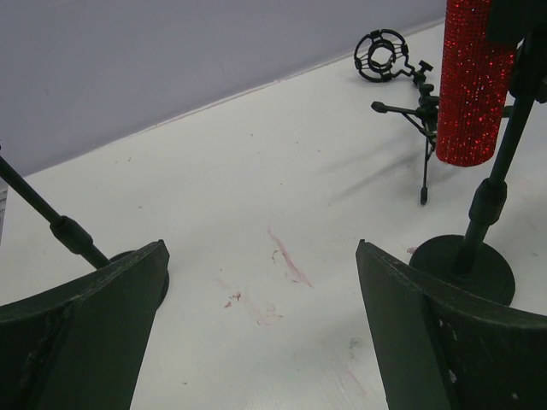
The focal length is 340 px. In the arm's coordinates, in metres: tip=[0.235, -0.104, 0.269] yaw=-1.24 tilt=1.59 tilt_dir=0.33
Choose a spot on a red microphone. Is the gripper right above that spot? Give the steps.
Red microphone: at (477, 64)
Going straight down, the gripper lands at: (304, 390)
Offset right in the picture ≈ 0.126 m
Offset up in the picture ≈ 0.104 m
Picture right, in the arm's axes = (cos(yaw), sin(yaw)) = (cos(-1.24), sin(-1.24)) = (0.325, -0.946)
Picture up, in the arm's axes = (-sin(yaw), cos(yaw)) = (0.946, 0.325)
Move = offset right * picture right + offset up * picture up = 0.126 * (0.325, -0.946) + 0.104 * (0.946, 0.325) = (0.139, -0.085) m
Target = tip + move = (0.235, -0.104) + (0.139, -0.085) = (0.374, -0.189) m
Length of the move = sqrt(0.139^2 + (-0.085)^2) = 0.163 m
Lined up (within 0.02 m)? 0.163 >= 0.02, so no
